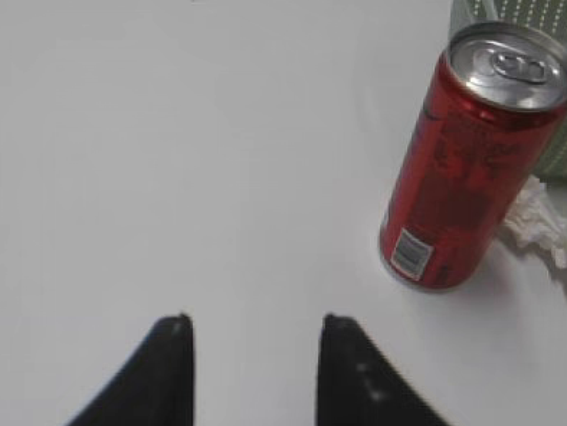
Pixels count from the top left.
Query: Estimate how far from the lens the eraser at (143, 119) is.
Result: can't see any eraser
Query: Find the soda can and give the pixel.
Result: (472, 174)
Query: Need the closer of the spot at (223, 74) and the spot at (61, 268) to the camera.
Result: the spot at (61, 268)
